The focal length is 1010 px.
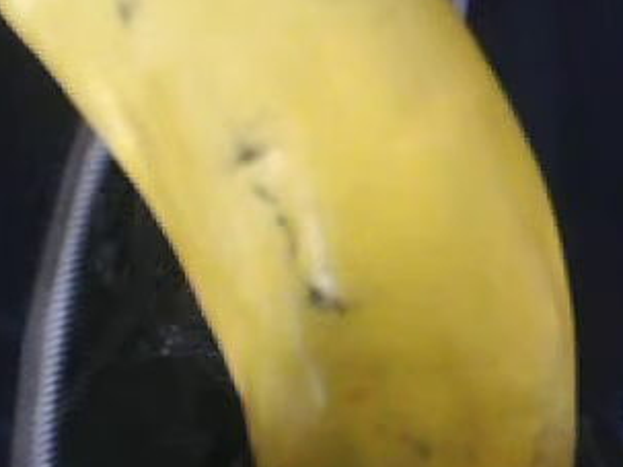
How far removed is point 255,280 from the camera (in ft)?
0.31

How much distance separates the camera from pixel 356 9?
3.63 inches

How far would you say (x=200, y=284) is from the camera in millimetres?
100

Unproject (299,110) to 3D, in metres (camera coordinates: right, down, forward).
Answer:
(-0.001, -0.011, 0.091)

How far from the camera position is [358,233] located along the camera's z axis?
9.1 centimetres

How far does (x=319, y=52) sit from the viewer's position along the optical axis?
91 millimetres

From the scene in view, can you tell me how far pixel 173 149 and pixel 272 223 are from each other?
0.01 metres

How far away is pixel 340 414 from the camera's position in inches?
3.72

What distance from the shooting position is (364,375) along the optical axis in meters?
0.09

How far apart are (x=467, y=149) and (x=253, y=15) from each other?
23 mm

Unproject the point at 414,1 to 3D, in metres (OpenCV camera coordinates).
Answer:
(0.010, -0.022, 0.095)

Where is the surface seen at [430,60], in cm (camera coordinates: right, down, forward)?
(1.1, -1.6, 9.4)

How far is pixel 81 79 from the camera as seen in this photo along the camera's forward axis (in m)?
0.10

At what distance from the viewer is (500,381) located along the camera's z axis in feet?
0.31

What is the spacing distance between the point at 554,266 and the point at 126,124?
0.142 ft

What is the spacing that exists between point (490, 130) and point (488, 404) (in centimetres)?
2.6
